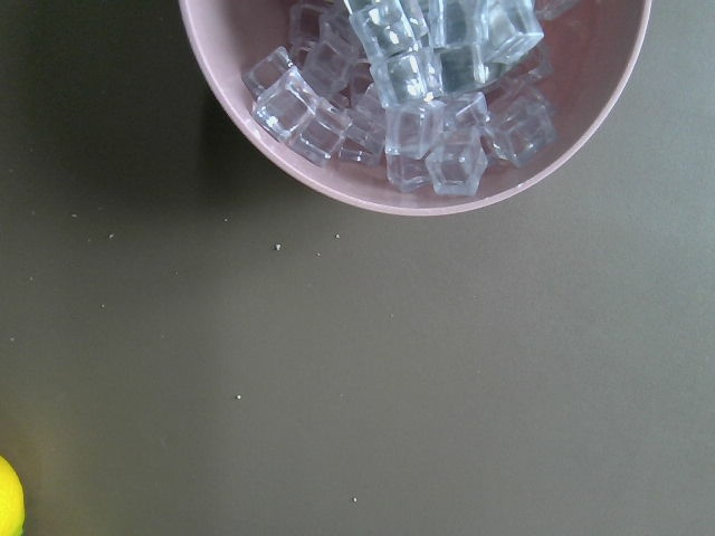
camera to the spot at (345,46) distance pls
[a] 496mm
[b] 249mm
[b] 249mm

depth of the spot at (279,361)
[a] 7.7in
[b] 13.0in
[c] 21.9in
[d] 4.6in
[b] 13.0in

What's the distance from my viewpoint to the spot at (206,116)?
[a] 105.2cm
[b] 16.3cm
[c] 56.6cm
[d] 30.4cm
[d] 30.4cm

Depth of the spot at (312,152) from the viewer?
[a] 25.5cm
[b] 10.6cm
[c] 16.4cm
[a] 25.5cm

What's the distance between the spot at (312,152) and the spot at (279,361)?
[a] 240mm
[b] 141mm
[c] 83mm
[b] 141mm

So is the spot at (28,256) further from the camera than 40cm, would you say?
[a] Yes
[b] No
[b] No

